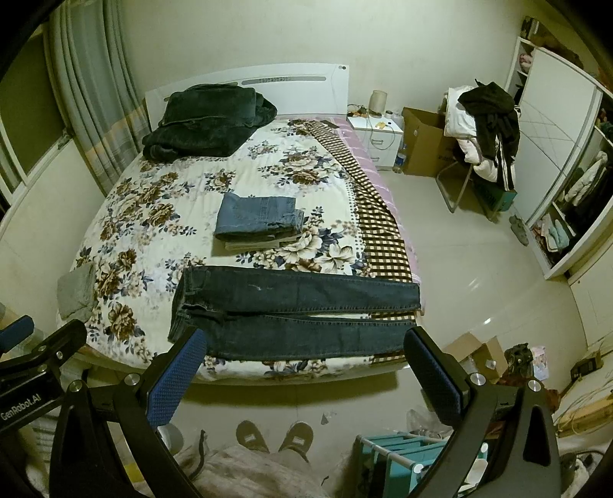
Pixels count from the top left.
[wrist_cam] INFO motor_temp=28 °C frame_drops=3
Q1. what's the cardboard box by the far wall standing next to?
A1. It's next to the white bedside cabinet.

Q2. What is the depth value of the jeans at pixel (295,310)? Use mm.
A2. 776 mm

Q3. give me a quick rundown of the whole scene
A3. It's a bedroom with a floral-covered bed in the middle and clothes laid out on it. There's a curtained window on the left, and a chair piled with clothes and an open white wardrobe on the right. Black gripper arms with blue pads reach in from the bottom of the frame.

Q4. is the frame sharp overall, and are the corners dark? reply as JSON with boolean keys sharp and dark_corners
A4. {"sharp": true, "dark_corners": true}

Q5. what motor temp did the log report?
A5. 28 °C

